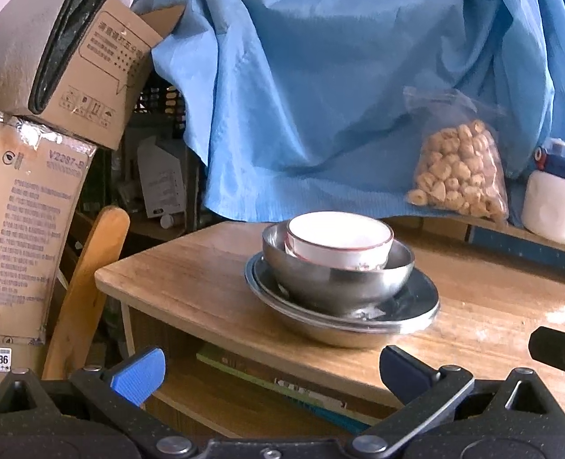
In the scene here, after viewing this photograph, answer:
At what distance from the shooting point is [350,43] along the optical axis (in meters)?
0.466

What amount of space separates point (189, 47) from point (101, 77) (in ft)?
0.409

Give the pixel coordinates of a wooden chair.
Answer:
(90, 282)

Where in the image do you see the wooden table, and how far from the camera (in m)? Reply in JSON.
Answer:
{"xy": [202, 282], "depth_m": 0.307}

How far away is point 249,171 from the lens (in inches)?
21.80

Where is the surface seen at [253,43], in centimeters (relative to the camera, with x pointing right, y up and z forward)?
(-4.2, 29.5, 46.7)

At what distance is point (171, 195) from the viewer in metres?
0.585

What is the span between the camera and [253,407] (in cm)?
31.8

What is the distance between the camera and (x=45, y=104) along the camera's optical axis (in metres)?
0.250

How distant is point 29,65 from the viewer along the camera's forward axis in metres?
0.237

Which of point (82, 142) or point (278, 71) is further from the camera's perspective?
point (278, 71)

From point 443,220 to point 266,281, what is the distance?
0.478 m

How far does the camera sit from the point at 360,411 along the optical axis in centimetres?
24.7

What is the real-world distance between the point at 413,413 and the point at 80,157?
17.23 inches

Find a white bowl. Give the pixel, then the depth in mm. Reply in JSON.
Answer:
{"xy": [340, 240], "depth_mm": 255}

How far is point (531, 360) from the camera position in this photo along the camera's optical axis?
21.5cm

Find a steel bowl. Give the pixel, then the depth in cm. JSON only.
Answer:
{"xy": [340, 278], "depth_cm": 22.8}

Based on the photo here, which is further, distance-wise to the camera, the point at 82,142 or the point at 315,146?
the point at 315,146

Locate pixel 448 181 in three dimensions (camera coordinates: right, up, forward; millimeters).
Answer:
(243, 75, 445)

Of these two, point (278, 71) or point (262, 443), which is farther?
point (278, 71)

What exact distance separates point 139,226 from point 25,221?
0.893ft
